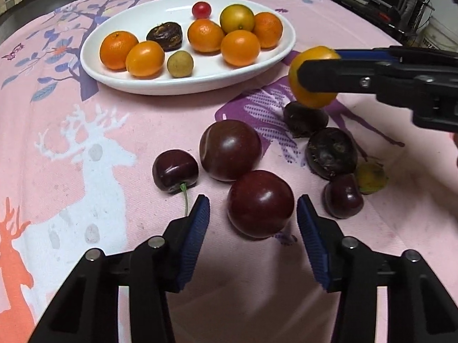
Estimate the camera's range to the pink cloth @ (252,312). About 9.9 cm.
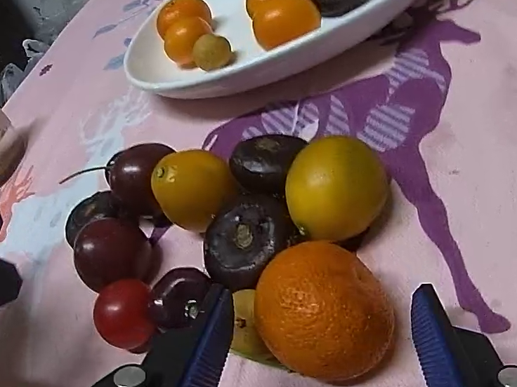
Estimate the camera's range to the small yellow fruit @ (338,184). About 14.8 cm.
